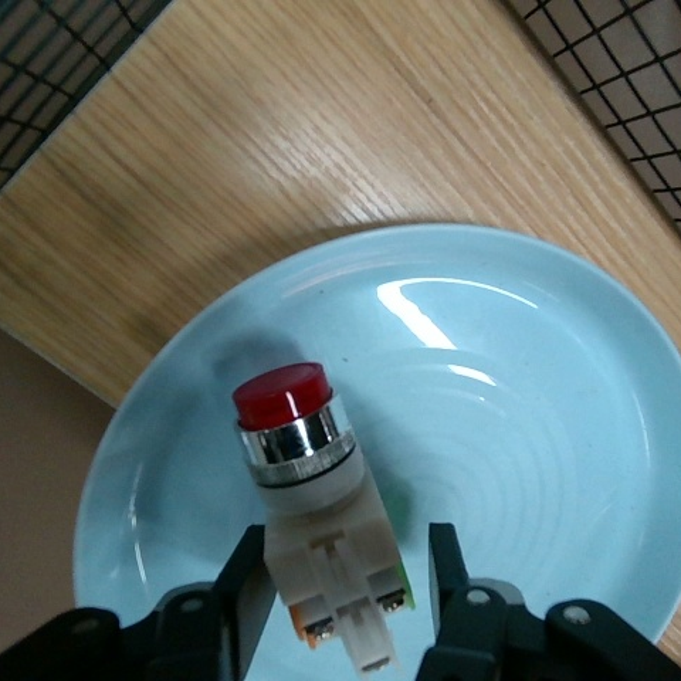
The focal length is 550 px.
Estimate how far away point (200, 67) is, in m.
0.134
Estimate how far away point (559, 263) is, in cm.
14.8
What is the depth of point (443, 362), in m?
0.163
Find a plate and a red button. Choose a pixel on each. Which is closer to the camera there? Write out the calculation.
Plate: at (519, 397), depth ≈ 17.1 cm
Red button: at (287, 393), depth ≈ 12.6 cm
Comparison: 12.6 < 17.1
Closer to the camera: red button
